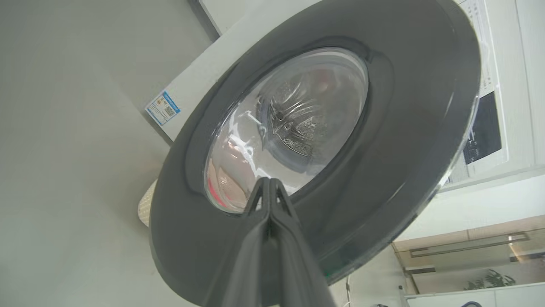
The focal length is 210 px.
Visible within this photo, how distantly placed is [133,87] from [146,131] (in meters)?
0.133

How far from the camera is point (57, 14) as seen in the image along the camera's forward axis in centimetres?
45.4

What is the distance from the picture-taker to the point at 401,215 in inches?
4.10

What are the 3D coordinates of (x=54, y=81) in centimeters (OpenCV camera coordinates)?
(-47.1, -17.8, 42.3)

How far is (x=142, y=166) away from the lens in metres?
0.548

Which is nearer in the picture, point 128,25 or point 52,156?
point 52,156

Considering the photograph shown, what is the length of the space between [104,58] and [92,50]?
30 millimetres

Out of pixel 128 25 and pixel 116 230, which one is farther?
pixel 128 25

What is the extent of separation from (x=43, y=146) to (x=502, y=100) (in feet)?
3.052

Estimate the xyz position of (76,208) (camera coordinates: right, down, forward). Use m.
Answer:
(-0.394, 0.091, 0.403)

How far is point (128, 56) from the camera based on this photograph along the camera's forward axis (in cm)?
59.7

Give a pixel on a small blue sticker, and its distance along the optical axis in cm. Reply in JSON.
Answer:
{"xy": [162, 108], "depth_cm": 58.8}

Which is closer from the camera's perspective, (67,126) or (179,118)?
(67,126)

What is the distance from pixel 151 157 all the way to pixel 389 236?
0.623m

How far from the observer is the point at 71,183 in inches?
16.04

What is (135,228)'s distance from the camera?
1.608ft

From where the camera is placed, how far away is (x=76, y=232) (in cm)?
39.3

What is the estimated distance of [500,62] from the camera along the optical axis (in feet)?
1.245
